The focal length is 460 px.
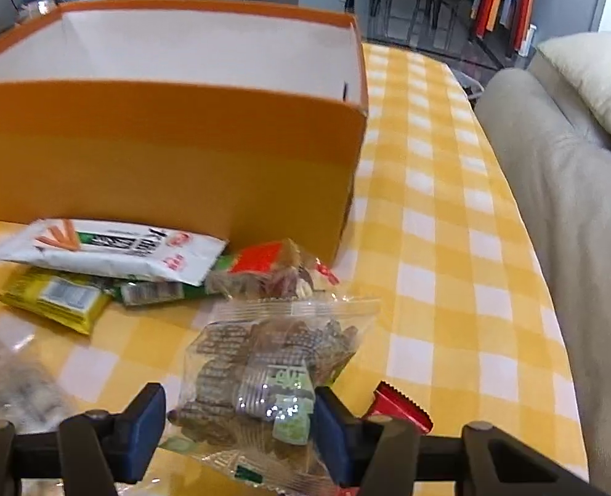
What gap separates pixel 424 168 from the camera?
15.89 inches

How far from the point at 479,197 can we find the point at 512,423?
217 millimetres

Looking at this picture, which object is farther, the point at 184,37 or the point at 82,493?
the point at 184,37

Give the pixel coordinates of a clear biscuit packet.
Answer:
[271,371]

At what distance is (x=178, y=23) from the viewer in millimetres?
384

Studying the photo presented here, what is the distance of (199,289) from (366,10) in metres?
2.907

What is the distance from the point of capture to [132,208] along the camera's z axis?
0.886ft

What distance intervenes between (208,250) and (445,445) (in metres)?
0.192

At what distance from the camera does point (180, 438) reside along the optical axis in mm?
127

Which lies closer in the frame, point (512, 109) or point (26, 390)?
point (26, 390)

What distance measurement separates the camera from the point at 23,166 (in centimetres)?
25.3

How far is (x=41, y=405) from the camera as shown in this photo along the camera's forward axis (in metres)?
0.183

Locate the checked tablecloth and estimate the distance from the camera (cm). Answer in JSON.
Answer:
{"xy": [432, 254], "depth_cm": 31.7}

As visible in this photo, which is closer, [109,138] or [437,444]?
[437,444]

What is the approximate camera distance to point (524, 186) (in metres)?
0.622

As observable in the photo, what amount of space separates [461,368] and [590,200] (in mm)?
391

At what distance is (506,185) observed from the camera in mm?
414

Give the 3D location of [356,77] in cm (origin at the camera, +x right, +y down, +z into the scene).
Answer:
(3.8, -12.0, 30.9)

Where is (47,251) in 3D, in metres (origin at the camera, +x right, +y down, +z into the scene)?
(-0.147, 0.000, 0.235)
